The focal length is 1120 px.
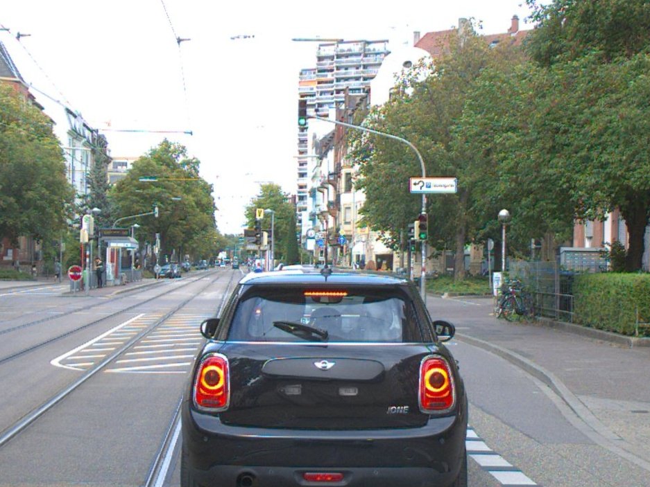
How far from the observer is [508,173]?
23.1 metres

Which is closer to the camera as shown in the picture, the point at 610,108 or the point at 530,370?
the point at 530,370

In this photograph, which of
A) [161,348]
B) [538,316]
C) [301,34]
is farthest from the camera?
[301,34]

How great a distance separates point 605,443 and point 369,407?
4.54 m

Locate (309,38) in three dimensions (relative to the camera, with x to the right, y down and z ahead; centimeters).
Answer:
(-52, -636, 3654)

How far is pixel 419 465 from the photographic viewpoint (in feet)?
20.1

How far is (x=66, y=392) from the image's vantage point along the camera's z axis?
44.3 feet

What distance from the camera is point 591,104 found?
21156mm

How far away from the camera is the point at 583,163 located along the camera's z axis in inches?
828

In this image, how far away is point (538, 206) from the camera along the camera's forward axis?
2197 cm

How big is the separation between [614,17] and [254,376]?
18.0 m

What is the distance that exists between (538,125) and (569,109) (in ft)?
2.19

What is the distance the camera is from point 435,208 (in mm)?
57662

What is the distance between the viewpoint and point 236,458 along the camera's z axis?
6204mm

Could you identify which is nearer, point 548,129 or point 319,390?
point 319,390

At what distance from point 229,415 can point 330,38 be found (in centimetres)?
3127

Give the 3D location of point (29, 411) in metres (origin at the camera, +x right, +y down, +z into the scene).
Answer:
(-3.07, 1.67, 11.57)

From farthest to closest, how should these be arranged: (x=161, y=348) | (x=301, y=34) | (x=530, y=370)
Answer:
1. (x=301, y=34)
2. (x=161, y=348)
3. (x=530, y=370)

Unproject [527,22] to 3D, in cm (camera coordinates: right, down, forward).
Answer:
(450, -468, 2501)

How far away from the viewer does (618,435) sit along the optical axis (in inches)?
408

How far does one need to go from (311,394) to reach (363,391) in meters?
0.29

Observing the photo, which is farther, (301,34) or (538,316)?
(301,34)

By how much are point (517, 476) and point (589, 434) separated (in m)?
2.57
